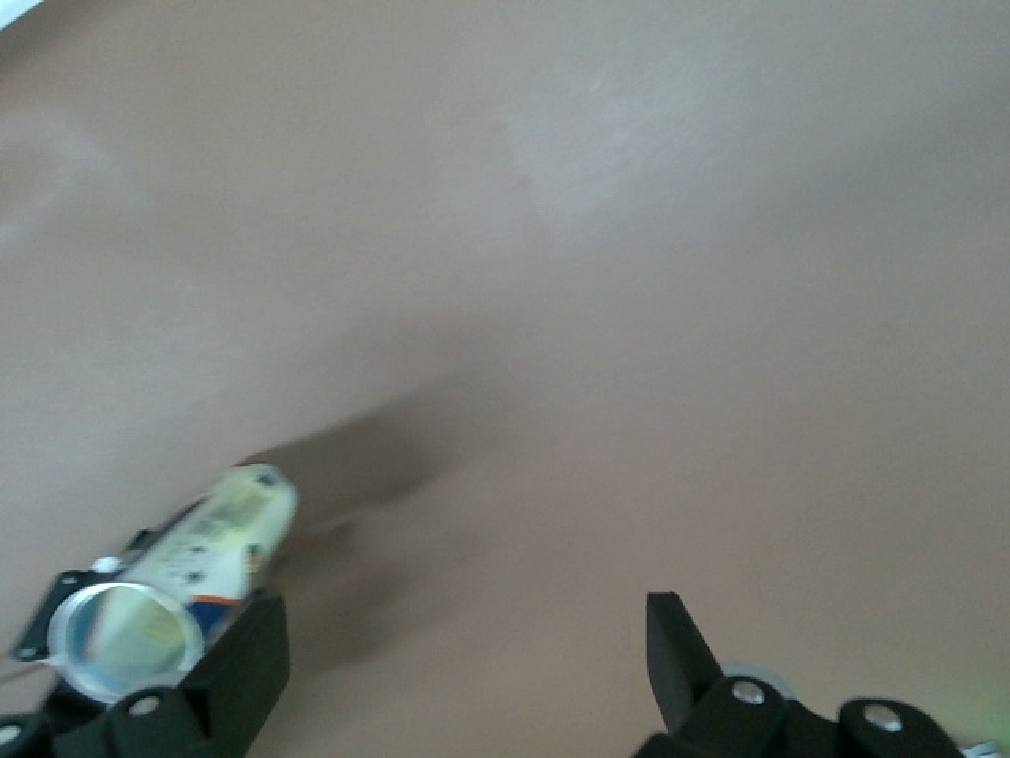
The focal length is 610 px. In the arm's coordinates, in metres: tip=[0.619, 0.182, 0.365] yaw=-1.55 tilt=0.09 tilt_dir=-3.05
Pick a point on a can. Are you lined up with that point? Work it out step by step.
Can: at (191, 553)
Going straight down, the gripper lands at: (489, 363)
Error right in the image ~ -0.182 m
Error up in the image ~ -0.086 m
Image right, in the arm's axes = (cos(yaw), sin(yaw)) = (cos(-1.55), sin(-1.55)) = (0.021, -1.000)
Image up, in the arm's axes = (-sin(yaw), cos(yaw)) = (1.000, 0.021)
Move = error right * image right + error up * image up = -0.182 * (0.021, -1.000) + (-0.086) * (1.000, 0.021) = (-0.090, 0.180) m
Target = tip + move = (0.619, 0.182) + (-0.090, 0.180) = (0.529, 0.362) m
Distance to move = sqrt((-0.090)**2 + 0.180**2) = 0.201 m
Lined up (within 0.02 m)? 0.201 >= 0.02, so no
